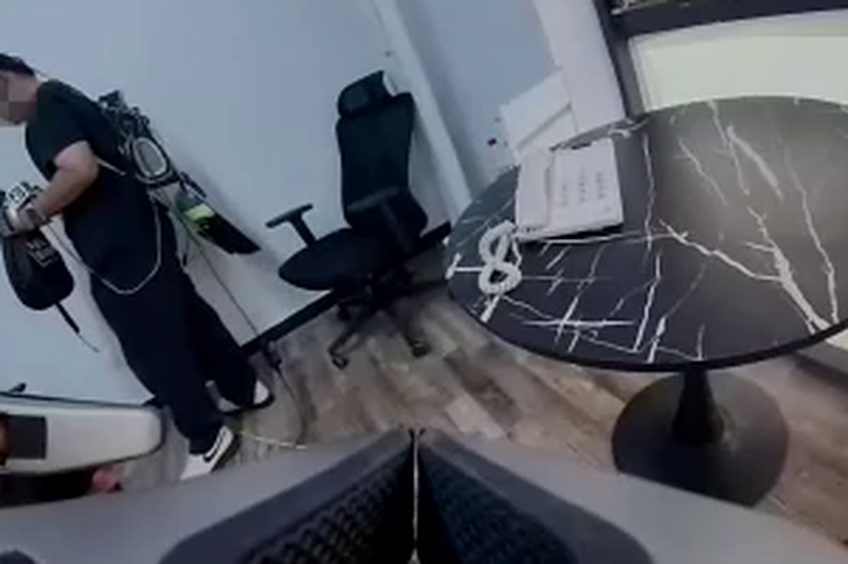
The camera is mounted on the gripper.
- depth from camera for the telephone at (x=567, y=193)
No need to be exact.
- About 66 centimeters
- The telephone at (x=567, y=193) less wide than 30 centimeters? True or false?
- True
